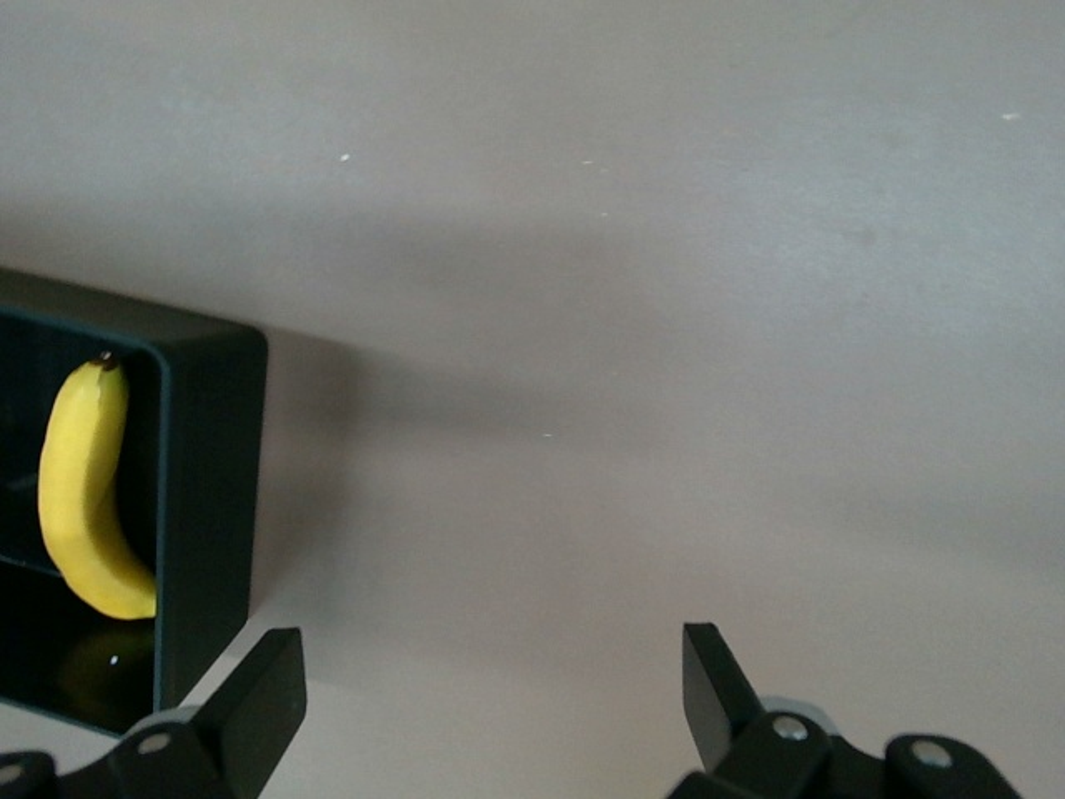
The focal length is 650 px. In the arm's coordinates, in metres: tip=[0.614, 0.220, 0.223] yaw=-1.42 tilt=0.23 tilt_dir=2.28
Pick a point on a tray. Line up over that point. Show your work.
Tray: pixel (210, 500)
Spot straight below the gripper: (589, 415)
Error right in the image ≈ -0.209 m
Error up in the image ≈ -0.042 m
Image right, in the arm's axes = (cos(yaw), sin(yaw)) = (cos(-1.42), sin(-1.42)) = (0.150, -0.989)
Image up, in the arm's axes = (-sin(yaw), cos(yaw)) = (0.989, 0.150)
Move = error right × image right + error up × image up = -0.209 × (0.150, -0.989) + (-0.042) × (0.989, 0.150) = (-0.073, 0.200) m
Goal = tip + move = (0.614, 0.220) + (-0.073, 0.200) = (0.541, 0.420) m
Distance to move = √((-0.073)² + 0.200²) = 0.213 m
Lined up before the move (within 0.02 m)? 0.213 ≥ 0.02, so no
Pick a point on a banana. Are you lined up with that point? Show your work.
Banana: pixel (84, 500)
Spot straight below the gripper: (589, 415)
Error right in the image ≈ -0.318 m
Error up in the image ≈ -0.059 m
Image right, in the arm's axes = (cos(yaw), sin(yaw)) = (cos(-1.42), sin(-1.42)) = (0.150, -0.989)
Image up, in the arm's axes = (-sin(yaw), cos(yaw)) = (0.989, 0.150)
Move = error right × image right + error up × image up = -0.318 × (0.150, -0.989) + (-0.059) × (0.989, 0.150) = (-0.106, 0.306) m
Goal = tip + move = (0.614, 0.220) + (-0.106, 0.306) = (0.508, 0.526) m
Distance to move = √((-0.106)² + 0.306²) = 0.324 m
Lined up (within 0.02 m)? 0.324 ≥ 0.02, so no
